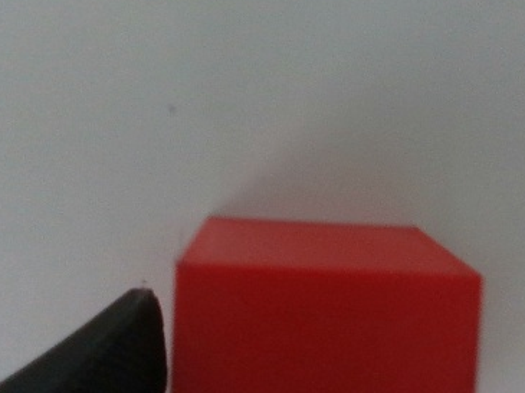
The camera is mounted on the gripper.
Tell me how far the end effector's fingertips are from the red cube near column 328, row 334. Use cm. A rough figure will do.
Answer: 1
